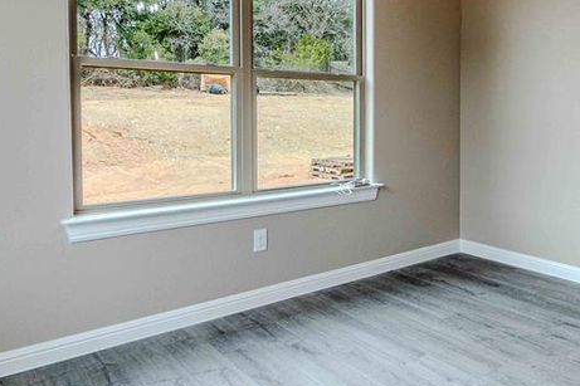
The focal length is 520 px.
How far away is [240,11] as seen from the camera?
9.81 ft

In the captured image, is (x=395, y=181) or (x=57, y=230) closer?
(x=57, y=230)

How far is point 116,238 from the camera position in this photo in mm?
2746

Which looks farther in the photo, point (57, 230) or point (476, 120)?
point (476, 120)

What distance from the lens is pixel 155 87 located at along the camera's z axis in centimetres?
281

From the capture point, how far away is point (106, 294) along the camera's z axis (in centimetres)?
277

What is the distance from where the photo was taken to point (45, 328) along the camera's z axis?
104 inches

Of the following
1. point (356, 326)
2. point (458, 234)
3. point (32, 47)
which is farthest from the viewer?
point (458, 234)

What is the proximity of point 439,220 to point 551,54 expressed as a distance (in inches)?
59.5

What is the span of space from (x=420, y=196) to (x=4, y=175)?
265cm

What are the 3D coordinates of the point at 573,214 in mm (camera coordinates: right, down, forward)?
(1921, 148, 3360)

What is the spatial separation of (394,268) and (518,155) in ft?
4.04

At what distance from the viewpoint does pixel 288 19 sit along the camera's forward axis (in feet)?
10.5

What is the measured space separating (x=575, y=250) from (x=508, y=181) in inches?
26.4

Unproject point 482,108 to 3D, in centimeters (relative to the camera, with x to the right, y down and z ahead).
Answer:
(150, -65, 385)

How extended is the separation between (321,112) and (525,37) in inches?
62.1

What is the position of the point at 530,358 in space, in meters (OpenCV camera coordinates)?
(1.13, 0.77, 2.42)

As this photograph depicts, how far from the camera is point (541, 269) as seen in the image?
3.60m

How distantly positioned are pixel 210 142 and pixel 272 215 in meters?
0.57

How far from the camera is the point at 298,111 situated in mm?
3338

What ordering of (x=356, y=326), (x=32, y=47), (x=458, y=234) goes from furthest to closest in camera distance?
(x=458, y=234), (x=356, y=326), (x=32, y=47)

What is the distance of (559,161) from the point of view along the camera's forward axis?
11.1 feet

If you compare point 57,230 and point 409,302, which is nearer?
point 57,230
